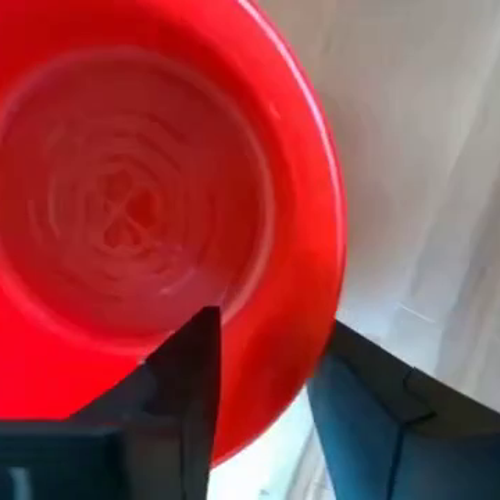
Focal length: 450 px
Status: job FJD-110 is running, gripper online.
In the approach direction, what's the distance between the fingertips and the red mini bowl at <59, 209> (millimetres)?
33

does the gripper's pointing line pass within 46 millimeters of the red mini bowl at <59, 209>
no

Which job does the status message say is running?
The job that is running is FJD-110.

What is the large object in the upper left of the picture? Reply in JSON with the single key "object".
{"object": "bowl"}

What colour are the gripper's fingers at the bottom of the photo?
Black or dark grey

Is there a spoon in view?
No, there is no spoon in view.

